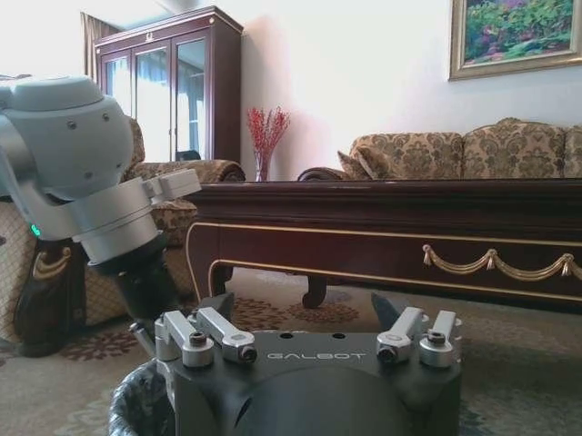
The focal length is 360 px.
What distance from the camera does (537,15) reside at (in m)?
2.251

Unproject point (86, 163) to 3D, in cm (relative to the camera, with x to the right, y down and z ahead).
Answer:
(-15.6, -4.5, 27.7)

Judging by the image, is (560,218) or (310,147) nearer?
(560,218)

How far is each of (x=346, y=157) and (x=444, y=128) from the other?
93.2 cm

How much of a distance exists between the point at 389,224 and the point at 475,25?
7.964ft

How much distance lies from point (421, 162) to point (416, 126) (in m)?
0.457

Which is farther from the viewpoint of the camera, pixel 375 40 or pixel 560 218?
pixel 375 40

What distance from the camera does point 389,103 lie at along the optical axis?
2.704 m

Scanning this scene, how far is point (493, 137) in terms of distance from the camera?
7.117ft

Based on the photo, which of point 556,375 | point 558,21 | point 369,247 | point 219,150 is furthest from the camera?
point 219,150

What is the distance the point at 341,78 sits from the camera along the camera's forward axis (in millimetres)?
2873

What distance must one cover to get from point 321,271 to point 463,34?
8.098 ft

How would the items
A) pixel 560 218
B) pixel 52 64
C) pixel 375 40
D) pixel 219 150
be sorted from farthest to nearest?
pixel 52 64 > pixel 219 150 > pixel 375 40 > pixel 560 218

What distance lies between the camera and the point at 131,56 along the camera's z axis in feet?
11.095

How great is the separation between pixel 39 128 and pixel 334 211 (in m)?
0.574

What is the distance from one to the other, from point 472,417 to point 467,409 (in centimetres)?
2.7

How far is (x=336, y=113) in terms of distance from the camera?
289.9 cm

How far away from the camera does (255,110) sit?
297.0 centimetres

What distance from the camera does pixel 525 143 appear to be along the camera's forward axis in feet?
6.817

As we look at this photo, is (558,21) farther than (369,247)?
Yes

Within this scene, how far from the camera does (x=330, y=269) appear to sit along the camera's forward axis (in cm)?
77.4

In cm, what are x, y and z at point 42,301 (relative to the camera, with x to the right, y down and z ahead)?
(-70.1, 23.3, 101.3)

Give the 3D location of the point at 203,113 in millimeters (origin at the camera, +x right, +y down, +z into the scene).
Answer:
(-719, -920, 3071)
